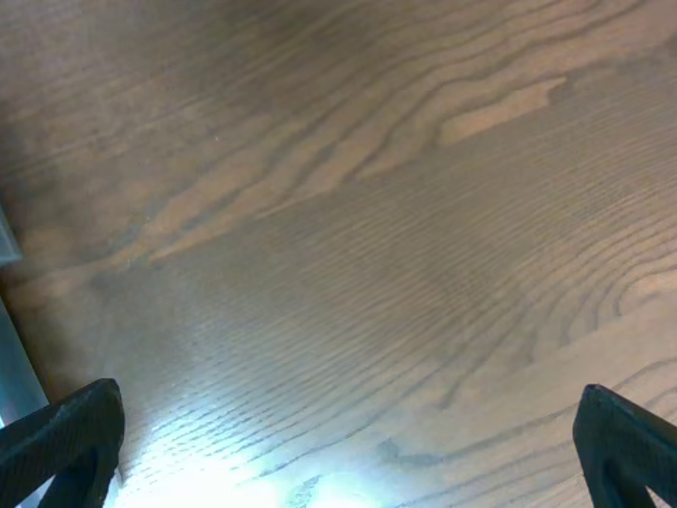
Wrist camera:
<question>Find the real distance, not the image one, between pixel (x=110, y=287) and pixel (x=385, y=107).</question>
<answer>22.6 centimetres or so.</answer>
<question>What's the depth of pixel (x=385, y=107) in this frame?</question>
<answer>That's 33.4 centimetres.</answer>
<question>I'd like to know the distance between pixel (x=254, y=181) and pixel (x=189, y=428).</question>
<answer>~17.1 centimetres</answer>
